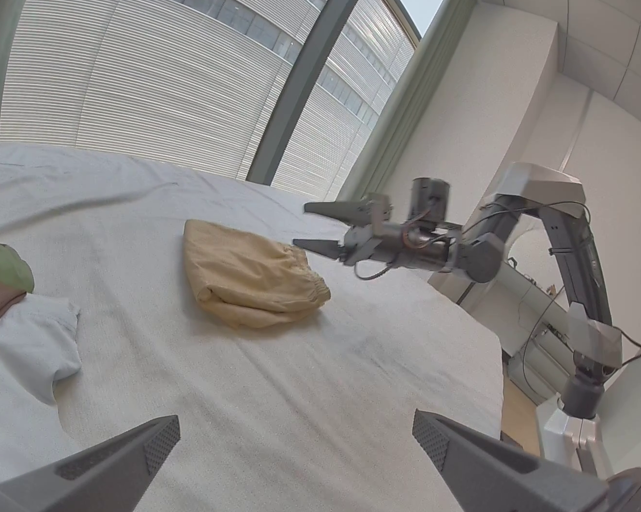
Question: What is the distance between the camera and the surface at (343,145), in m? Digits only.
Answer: 1.829

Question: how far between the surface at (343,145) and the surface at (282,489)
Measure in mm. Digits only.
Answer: 1969

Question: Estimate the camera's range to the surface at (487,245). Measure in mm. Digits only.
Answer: 312

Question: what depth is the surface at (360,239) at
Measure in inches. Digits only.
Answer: 13.3

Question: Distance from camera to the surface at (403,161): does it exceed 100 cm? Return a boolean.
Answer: true

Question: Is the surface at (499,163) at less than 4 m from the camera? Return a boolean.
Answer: true

